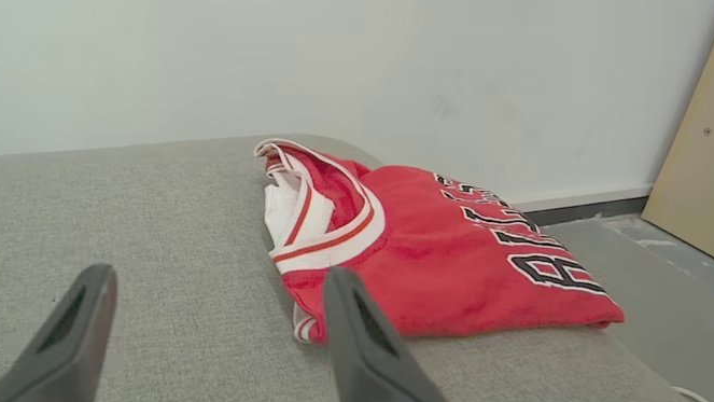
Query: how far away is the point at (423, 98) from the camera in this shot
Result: 0.888 metres
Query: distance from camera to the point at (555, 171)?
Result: 1.130 metres
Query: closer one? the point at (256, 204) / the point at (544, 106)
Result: the point at (256, 204)
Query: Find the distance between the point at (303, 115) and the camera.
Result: 0.799 metres
